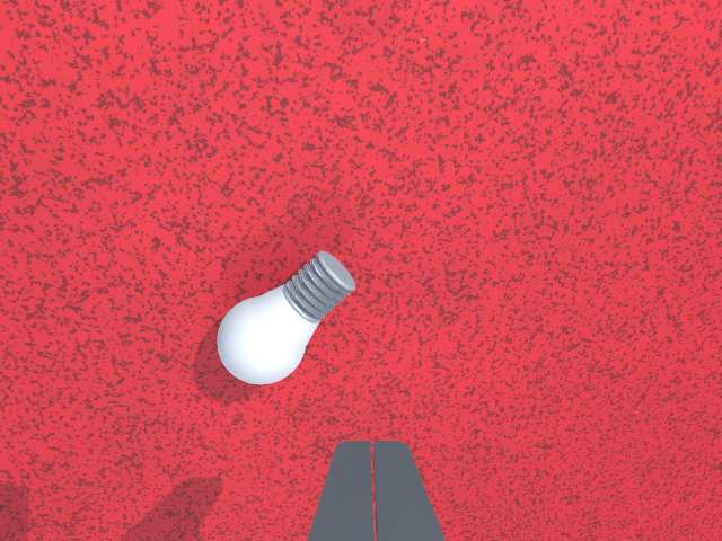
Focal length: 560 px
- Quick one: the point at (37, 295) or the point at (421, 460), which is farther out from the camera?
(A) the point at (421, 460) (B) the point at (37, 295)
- A
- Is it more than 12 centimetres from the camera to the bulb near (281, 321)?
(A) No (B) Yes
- B
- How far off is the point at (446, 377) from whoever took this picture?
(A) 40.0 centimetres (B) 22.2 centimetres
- B
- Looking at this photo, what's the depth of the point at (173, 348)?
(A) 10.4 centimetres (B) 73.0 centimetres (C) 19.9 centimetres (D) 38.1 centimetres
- C
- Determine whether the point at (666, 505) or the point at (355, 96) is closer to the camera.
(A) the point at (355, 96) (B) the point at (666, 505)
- A
